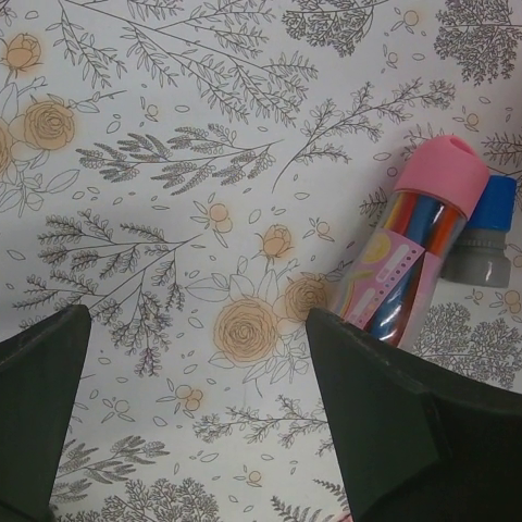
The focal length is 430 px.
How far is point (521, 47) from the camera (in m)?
0.262
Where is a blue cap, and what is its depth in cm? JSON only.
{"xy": [494, 211], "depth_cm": 24.1}
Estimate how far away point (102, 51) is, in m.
0.230
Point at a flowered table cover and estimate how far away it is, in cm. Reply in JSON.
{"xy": [177, 168], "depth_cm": 24.1}
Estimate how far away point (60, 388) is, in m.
0.123
